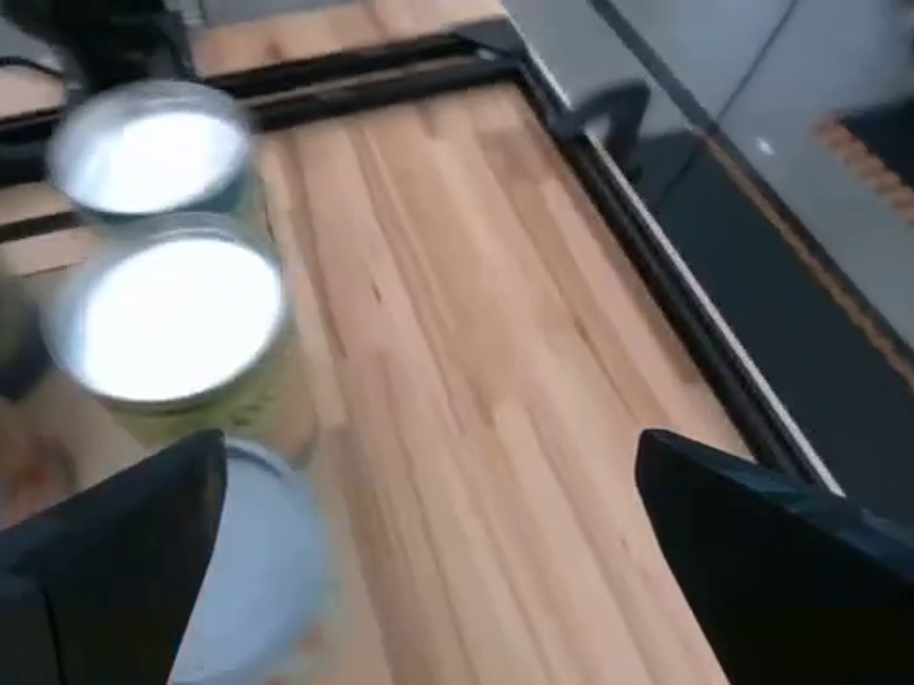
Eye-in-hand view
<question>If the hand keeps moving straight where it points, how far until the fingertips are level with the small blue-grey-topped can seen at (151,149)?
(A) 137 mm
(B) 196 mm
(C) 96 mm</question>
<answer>(A)</answer>
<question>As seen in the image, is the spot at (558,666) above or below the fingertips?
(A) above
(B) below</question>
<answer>(B)</answer>
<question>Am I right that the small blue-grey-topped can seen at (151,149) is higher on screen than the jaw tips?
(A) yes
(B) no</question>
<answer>(A)</answer>
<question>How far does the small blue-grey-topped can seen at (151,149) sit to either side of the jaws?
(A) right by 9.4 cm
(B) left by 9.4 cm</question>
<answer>(B)</answer>
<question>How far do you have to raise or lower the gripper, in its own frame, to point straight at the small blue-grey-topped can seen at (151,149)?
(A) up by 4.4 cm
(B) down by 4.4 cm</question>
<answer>(A)</answer>
